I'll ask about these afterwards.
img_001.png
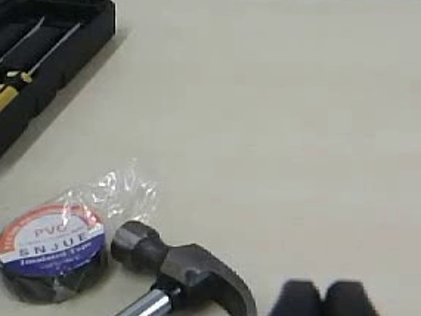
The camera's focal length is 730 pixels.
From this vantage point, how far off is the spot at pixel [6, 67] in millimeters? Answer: 506 millimetres
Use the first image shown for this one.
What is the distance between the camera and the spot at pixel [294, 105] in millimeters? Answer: 503 millimetres
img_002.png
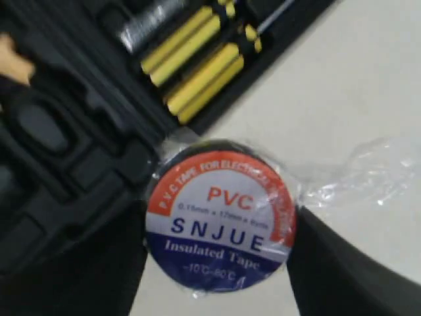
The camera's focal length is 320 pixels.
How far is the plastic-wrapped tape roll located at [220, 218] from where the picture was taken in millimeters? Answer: 92 millimetres
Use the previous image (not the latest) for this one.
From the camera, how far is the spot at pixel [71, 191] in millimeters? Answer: 435 millimetres
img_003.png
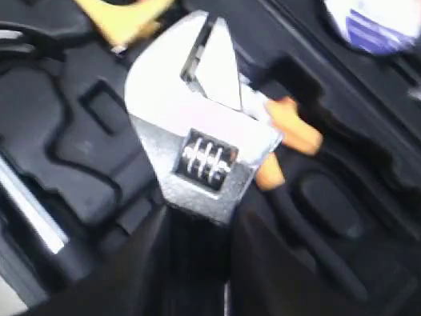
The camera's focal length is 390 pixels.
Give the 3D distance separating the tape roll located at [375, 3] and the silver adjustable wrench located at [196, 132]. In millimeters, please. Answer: 152 millimetres
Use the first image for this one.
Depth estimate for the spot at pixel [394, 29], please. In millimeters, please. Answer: 593 millimetres
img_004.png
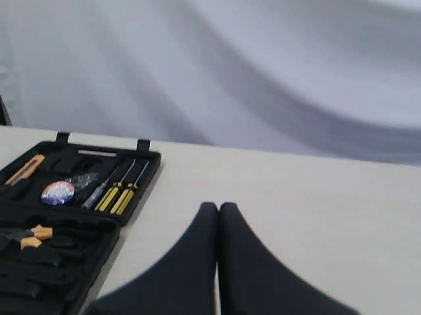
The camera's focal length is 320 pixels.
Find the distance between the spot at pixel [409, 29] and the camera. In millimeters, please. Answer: 772 millimetres
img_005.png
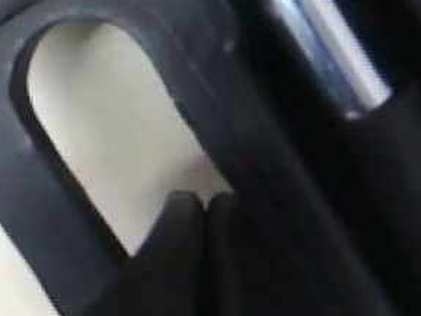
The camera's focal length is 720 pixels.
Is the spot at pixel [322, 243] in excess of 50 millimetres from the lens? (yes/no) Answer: yes
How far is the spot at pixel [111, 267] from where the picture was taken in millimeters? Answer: 111 millimetres
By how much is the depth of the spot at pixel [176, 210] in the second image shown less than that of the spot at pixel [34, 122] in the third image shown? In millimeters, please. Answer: 95 millimetres
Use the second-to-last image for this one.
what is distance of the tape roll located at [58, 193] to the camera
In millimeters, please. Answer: 537 millimetres
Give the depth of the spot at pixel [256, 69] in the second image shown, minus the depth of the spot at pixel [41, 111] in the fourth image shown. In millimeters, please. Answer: -870 millimetres
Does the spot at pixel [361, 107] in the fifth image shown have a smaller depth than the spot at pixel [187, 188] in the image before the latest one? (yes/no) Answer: yes
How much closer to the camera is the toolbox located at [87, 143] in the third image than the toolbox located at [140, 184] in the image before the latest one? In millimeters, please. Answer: 392 millimetres
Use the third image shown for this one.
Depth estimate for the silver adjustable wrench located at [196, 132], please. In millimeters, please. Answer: 109 millimetres
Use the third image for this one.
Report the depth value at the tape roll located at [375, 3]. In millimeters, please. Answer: 207 millimetres
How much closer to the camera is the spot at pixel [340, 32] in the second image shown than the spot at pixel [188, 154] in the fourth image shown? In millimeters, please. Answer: 461 millimetres
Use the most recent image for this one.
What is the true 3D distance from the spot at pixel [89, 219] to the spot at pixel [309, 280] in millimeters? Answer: 35 millimetres
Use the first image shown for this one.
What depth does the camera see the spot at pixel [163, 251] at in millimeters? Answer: 357 millimetres
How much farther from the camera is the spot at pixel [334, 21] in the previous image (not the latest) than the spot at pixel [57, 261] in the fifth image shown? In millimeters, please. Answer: 682 millimetres
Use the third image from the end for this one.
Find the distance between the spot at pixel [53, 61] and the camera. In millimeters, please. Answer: 206 millimetres
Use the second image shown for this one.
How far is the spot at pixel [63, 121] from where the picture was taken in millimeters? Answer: 205 millimetres
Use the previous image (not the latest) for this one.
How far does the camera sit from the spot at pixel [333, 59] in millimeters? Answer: 837 millimetres
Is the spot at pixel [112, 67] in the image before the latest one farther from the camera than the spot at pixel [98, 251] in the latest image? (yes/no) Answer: yes
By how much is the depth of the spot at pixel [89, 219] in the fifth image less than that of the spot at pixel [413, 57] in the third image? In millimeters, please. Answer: 107 millimetres
